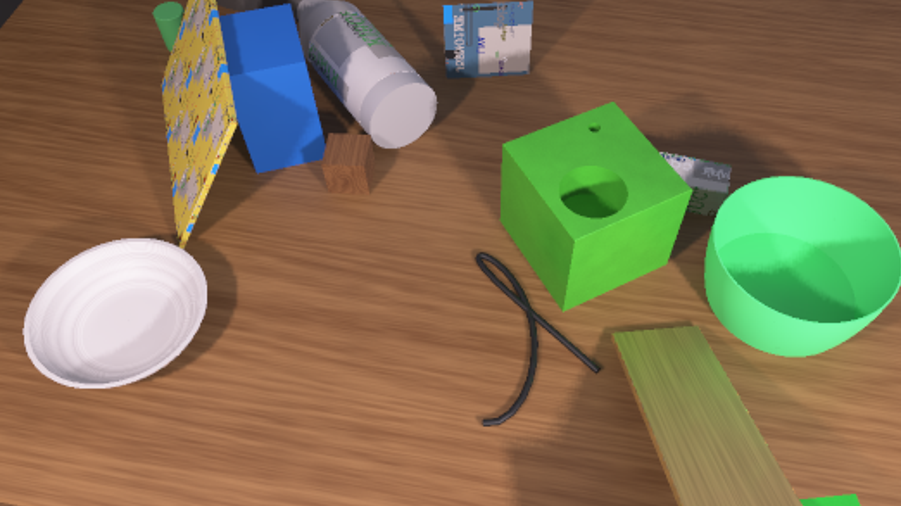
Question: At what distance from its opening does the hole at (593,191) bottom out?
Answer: 0.026 metres

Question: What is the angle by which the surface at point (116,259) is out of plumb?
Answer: 40 degrees

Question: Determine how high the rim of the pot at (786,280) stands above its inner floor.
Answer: 0.049 metres

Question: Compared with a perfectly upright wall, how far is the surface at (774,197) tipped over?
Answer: 6 degrees

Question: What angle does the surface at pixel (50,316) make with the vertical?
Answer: 42 degrees

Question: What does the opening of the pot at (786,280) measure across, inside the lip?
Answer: 0.110 metres

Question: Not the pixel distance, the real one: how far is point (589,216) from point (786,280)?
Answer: 0.144 metres

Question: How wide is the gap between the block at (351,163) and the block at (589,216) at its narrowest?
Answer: 0.097 metres

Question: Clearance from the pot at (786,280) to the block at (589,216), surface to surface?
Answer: 0.019 metres

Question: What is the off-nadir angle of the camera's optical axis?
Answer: 37 degrees

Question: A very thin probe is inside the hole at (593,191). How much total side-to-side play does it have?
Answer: 0.041 metres

